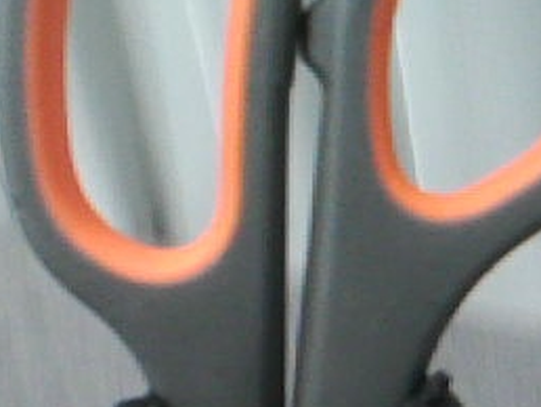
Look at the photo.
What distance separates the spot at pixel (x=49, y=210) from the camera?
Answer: 11.9 cm.
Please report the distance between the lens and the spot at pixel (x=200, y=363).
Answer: 11.9 cm.
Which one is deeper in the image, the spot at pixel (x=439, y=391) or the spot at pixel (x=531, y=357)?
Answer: The spot at pixel (x=531, y=357).
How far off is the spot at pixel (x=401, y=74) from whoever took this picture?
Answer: 47.8 cm.
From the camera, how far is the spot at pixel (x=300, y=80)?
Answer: 16.1 cm.
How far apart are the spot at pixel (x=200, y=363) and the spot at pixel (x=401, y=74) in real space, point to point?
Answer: 37.4 cm.
